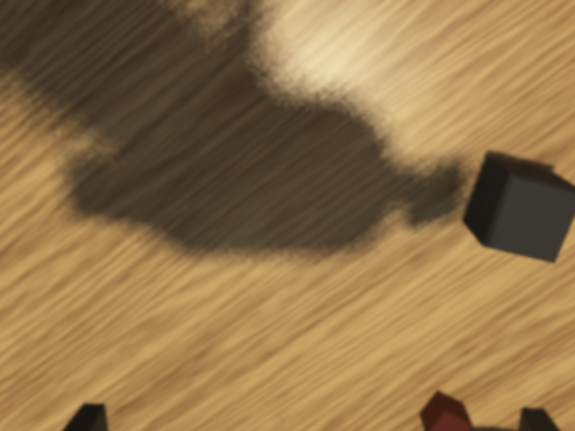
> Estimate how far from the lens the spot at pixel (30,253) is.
271 millimeters
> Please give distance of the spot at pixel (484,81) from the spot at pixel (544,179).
49 millimeters
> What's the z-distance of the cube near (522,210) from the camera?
226 millimeters
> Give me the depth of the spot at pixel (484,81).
241 millimeters
